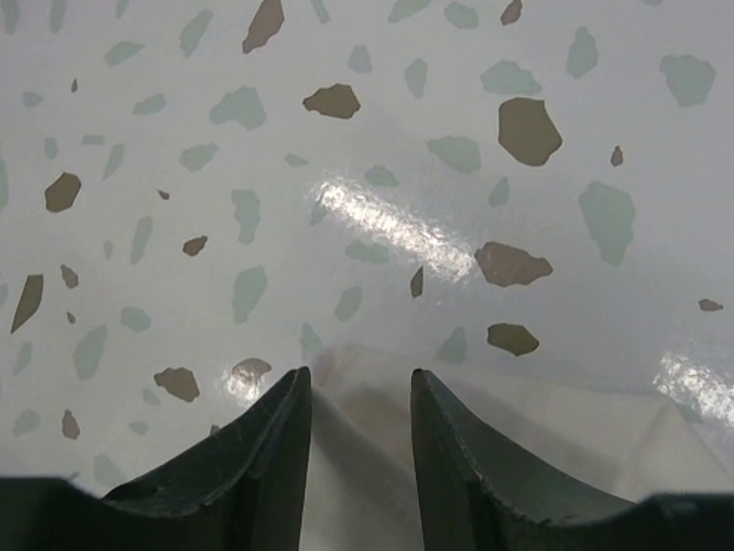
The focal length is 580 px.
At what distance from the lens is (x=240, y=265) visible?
0.637 ft

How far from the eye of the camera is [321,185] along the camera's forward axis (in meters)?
0.187

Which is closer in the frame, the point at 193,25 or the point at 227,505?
the point at 227,505

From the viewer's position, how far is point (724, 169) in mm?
148

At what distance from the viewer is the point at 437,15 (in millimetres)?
179

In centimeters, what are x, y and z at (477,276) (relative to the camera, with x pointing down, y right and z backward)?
(0.0, 3.1, -16.6)

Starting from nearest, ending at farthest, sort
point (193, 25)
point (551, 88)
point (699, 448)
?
1. point (699, 448)
2. point (551, 88)
3. point (193, 25)

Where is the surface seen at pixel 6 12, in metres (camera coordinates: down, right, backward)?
(-0.109, -0.150, -0.247)

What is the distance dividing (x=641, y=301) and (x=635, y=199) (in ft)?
0.088

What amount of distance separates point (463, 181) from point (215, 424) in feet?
0.365

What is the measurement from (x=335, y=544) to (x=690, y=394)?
0.106 m

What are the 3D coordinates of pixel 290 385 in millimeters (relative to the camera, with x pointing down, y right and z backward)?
(25, -17, -128)

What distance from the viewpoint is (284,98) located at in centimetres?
19.5

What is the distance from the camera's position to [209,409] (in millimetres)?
192

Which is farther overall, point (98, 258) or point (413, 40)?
point (98, 258)

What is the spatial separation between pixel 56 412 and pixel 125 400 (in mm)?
33

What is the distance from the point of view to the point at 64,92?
0.756ft

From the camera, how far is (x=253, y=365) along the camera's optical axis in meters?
0.188

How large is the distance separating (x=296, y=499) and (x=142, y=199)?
0.137m

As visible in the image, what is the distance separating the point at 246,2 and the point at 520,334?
5.70 inches

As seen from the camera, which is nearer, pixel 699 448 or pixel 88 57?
pixel 699 448

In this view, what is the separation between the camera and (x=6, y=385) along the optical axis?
22.6 centimetres

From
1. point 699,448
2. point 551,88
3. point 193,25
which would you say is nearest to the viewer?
point 699,448
